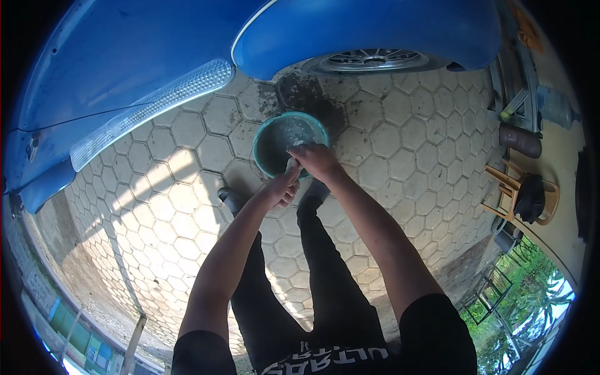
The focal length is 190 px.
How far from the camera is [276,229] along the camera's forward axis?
1144mm

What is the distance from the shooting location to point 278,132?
84.4 centimetres

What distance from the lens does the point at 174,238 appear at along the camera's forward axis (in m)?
1.094

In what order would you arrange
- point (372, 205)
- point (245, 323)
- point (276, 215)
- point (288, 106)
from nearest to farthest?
1. point (372, 205)
2. point (245, 323)
3. point (288, 106)
4. point (276, 215)

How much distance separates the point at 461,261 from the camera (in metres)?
1.643

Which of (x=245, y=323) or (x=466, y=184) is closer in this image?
(x=245, y=323)

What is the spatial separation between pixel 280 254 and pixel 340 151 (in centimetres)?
74.8

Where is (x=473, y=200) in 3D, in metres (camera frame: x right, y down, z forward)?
(1.622, 0.049, 1.213)

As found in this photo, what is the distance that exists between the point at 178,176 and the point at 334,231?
3.270 ft

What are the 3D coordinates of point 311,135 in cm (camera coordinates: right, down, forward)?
(5.8, -26.6, 83.2)

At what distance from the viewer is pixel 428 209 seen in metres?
1.199

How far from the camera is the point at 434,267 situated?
151.6cm

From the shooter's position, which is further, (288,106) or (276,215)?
(276,215)

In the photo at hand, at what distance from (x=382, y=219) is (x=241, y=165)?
30.83 inches

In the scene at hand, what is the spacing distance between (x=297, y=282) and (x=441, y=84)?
68.50 inches

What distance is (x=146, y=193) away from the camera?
93.6 cm

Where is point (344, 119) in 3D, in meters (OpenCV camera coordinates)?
(0.237, -0.386, 0.905)

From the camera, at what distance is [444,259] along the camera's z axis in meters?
1.485

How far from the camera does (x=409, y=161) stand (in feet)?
3.380

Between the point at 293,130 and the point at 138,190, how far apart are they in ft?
3.414

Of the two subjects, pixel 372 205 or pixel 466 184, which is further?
pixel 466 184

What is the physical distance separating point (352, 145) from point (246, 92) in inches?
23.83

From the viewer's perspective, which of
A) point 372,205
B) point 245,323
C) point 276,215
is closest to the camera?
point 372,205
